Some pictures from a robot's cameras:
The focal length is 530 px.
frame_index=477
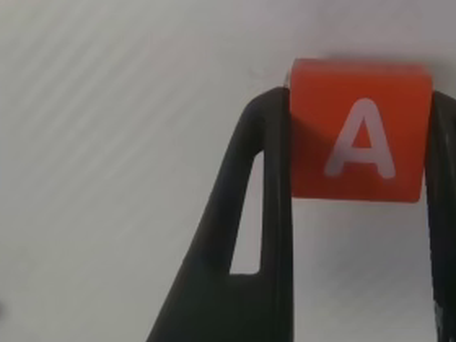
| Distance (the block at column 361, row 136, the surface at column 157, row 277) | 0.084 m |
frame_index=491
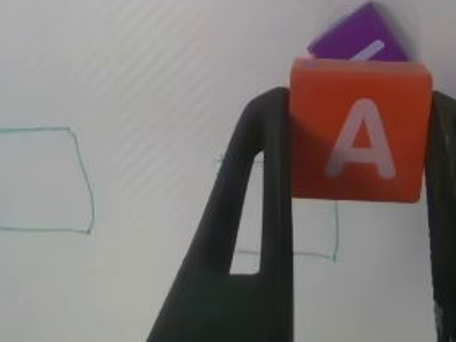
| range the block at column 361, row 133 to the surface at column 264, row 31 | 0.111 m |
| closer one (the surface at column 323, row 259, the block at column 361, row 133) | The block at column 361, row 133 |
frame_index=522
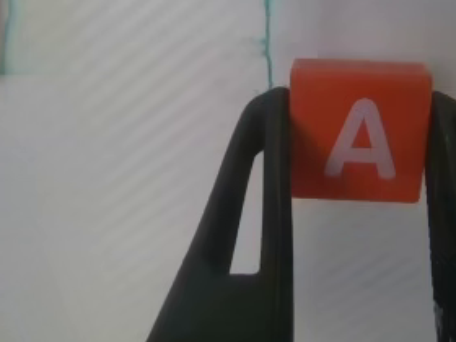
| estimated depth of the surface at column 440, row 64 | 0.131 m |
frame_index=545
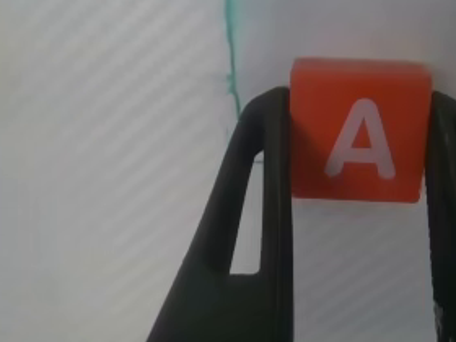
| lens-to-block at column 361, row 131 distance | 0.112 m |
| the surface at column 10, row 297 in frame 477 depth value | 0.178 m |
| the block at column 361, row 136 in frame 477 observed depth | 0.113 m |
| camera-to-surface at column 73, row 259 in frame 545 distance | 0.154 m |
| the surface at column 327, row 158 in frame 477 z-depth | 0.117 m |
